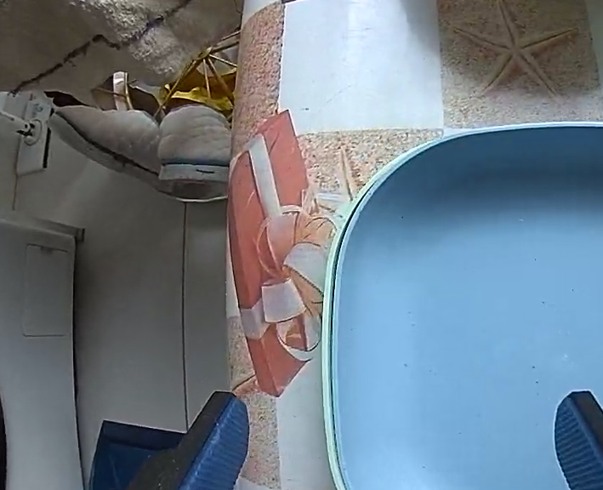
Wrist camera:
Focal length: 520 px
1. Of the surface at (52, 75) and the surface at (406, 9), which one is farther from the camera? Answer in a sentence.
From the camera's viewpoint, the farther of the surface at (406, 9) and the surface at (52, 75) is the surface at (52, 75).
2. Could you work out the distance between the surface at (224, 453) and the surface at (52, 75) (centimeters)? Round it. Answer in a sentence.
Going straight from the surface at (224, 453) to the surface at (52, 75) covers 37 cm.
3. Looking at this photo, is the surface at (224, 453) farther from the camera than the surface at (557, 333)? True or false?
False
